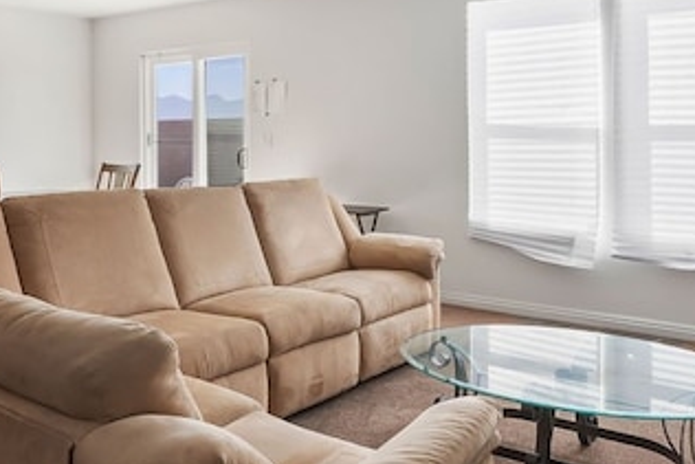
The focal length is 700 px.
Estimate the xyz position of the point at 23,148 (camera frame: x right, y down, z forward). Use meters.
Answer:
(-3.10, -0.83, 6.94)

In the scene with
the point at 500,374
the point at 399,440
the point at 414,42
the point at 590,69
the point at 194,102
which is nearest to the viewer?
the point at 399,440

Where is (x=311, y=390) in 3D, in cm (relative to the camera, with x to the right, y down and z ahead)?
(-14, 66, 310)

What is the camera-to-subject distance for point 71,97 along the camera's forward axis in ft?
23.9

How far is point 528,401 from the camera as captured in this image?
2.18 metres

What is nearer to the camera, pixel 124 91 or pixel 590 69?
pixel 590 69

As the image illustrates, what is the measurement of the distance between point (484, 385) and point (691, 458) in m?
0.91

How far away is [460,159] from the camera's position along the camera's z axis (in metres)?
4.96

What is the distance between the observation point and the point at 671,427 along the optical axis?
9.37 ft

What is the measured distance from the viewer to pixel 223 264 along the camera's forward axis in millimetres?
3332

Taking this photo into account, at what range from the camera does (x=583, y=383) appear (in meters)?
2.34

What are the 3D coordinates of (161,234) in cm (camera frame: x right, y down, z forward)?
(-82, 0, 323)

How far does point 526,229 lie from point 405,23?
1791 millimetres

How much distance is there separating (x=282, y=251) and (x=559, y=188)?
6.35 ft

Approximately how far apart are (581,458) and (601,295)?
199 cm

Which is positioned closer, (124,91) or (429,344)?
(429,344)

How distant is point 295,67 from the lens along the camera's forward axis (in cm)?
584

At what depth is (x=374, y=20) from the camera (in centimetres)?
529

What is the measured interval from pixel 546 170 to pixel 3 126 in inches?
200

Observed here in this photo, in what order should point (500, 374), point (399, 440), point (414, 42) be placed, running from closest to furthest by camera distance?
point (399, 440)
point (500, 374)
point (414, 42)

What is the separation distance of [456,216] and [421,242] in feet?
4.31

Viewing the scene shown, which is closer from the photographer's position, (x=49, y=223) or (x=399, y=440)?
(x=399, y=440)

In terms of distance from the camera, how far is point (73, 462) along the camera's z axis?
0.98 meters
